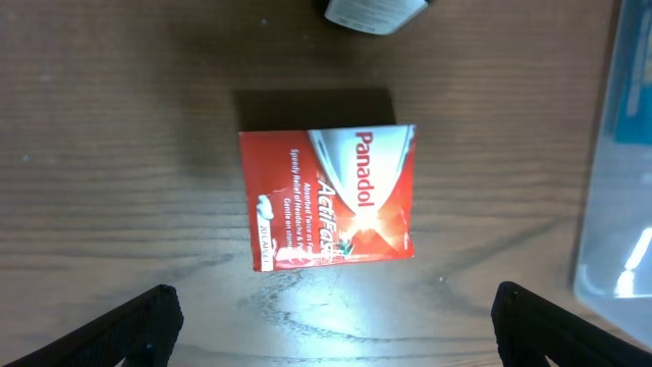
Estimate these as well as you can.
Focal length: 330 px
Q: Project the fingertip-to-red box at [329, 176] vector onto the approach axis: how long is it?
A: About 7.7 cm
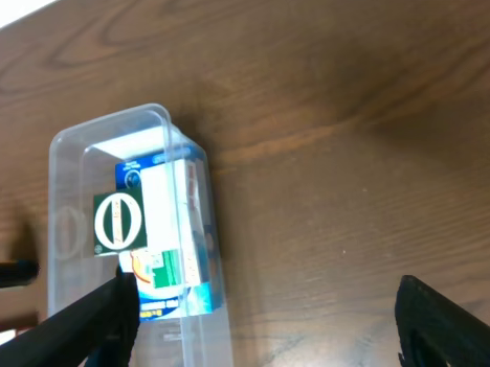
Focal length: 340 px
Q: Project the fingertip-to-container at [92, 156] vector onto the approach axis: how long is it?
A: About 25.9 cm
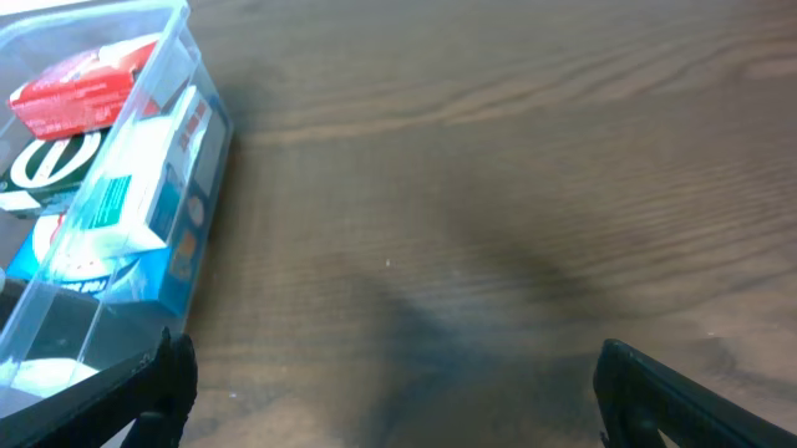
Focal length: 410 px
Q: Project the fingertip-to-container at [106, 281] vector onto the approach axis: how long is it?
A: About 11.6 cm
